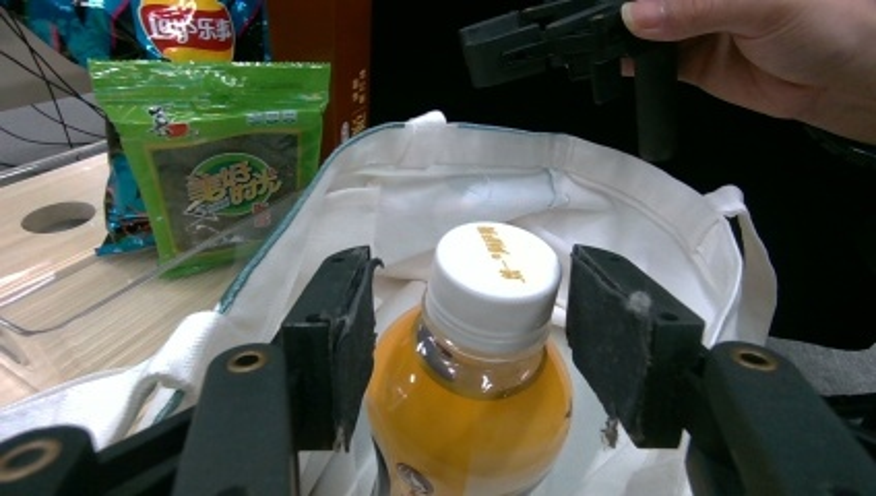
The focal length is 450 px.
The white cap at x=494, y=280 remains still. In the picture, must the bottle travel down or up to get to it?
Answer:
up
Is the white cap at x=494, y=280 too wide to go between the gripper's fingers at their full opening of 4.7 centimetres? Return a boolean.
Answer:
false
